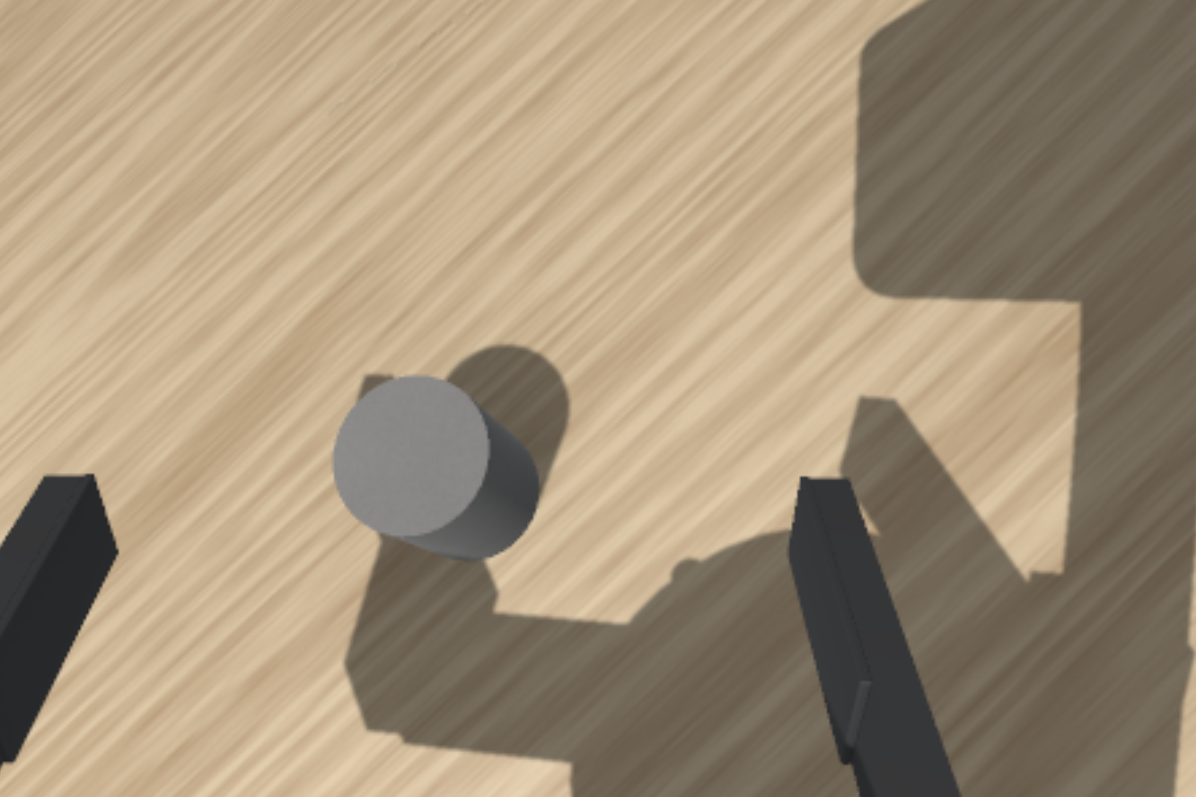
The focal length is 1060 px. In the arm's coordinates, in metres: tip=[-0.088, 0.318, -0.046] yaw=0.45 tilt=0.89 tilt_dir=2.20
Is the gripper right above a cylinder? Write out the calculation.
Cylinder: at (435, 469)
Going straight down, the gripper lands at: (551, 563)
Gap right in the picture ≈ -0.010 m
Gap up in the picture ≈ 0.011 m
Picture right, in the arm's axes = (cos(yaw), sin(yaw)) = (cos(0.45), sin(0.45)) = (0.900, 0.435)
Picture up, in the arm's axes = (-sin(yaw), cos(yaw)) = (-0.435, 0.900)
Move = gap right × picture right + gap up × picture up = -0.010 × (0.900, 0.435) + 0.011 × (-0.435, 0.900) = (-0.014, 0.006) m
Target = tip + move = (-0.088, 0.318) + (-0.014, 0.006) = (-0.102, 0.324) m
Distance to move = √((-0.014)² + 0.006²) = 0.015 m
Lined up (within 0.02 m)? 0.015 < 0.02, so yes
